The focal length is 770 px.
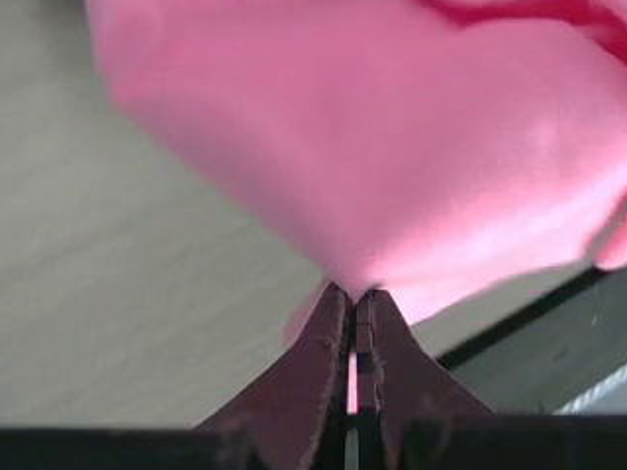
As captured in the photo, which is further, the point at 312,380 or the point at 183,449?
the point at 312,380

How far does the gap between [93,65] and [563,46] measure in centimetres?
14.6

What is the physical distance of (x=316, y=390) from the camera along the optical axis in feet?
0.302

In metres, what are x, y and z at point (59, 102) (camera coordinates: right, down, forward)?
(-0.080, -0.042, 0.248)

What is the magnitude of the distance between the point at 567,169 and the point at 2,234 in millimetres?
183

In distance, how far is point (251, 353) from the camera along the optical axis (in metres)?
0.352

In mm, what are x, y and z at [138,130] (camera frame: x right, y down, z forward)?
(-59, -36, 267)

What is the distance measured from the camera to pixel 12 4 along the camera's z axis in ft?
0.739

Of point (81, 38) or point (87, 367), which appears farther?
point (87, 367)

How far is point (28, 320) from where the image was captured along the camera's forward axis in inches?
11.19

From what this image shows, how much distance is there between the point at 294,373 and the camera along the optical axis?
0.320 feet

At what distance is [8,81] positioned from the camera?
0.237 metres

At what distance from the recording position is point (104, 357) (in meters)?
0.310

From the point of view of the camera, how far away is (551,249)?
0.195m

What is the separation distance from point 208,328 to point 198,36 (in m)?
0.135

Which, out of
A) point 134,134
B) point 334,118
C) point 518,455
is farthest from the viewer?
point 134,134

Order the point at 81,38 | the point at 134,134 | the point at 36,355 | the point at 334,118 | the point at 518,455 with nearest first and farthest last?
the point at 518,455 < the point at 334,118 < the point at 81,38 < the point at 134,134 < the point at 36,355

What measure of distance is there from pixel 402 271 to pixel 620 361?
463 millimetres

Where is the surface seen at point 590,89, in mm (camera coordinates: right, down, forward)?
(76, -40, 205)

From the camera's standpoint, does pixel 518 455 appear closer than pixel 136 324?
Yes

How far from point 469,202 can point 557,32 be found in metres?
0.091

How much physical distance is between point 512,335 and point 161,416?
218 millimetres

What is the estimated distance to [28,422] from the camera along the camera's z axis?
1.011 feet
